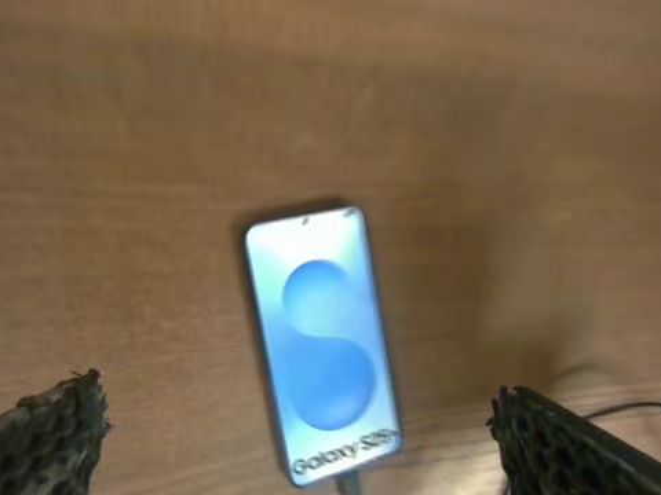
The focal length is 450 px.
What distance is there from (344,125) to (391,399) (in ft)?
0.572

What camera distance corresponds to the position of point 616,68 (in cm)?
37.8

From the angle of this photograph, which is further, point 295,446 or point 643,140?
point 643,140

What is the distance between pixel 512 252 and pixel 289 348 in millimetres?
182

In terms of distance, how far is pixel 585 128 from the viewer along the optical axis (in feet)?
1.193

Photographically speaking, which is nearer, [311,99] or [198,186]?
[198,186]

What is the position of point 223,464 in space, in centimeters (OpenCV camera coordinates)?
(-6.1, 12.3, 25.0)

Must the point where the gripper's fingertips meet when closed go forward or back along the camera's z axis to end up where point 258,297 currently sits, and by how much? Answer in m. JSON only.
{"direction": "forward", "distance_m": 0.156}

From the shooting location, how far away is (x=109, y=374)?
228 millimetres

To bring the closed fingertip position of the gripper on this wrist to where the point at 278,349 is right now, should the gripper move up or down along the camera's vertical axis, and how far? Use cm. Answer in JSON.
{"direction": "down", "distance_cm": 2.5}

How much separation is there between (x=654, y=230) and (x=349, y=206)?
29.3cm

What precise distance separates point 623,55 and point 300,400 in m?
0.381

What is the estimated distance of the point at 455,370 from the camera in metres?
0.311

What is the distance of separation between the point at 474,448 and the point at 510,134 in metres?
0.227

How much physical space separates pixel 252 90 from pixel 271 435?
0.667ft

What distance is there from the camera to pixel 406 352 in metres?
0.297

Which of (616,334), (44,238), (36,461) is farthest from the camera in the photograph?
(616,334)

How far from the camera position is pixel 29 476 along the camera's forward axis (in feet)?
0.260

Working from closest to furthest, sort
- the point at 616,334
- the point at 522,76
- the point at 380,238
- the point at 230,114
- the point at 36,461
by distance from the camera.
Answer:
the point at 36,461 → the point at 230,114 → the point at 380,238 → the point at 522,76 → the point at 616,334

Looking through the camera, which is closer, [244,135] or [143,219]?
[143,219]

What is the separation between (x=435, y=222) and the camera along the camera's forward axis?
12.10 inches

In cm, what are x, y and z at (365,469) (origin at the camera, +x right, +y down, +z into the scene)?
(2.2, 14.1, 28.4)

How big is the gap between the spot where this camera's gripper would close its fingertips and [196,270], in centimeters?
16.7

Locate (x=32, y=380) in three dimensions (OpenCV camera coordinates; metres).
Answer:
(-0.149, 0.066, 0.214)

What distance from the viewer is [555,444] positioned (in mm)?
79

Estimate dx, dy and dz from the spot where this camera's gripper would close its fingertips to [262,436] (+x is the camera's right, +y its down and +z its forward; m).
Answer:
(-0.034, 0.077, 0.164)

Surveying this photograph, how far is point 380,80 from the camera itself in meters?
0.292
